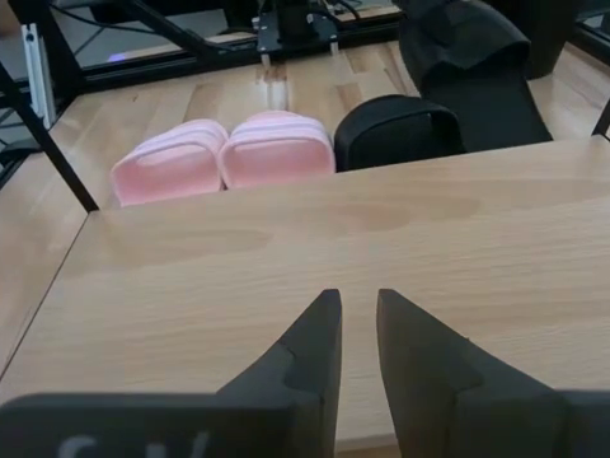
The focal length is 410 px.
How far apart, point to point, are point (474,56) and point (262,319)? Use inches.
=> 12.6 in
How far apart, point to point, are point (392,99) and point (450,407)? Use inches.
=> 13.4 in
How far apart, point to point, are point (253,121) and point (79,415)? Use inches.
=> 14.8 in
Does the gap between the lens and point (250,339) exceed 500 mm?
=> no
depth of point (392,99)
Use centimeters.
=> 36.4 cm
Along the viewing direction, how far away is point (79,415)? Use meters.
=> 0.036 m
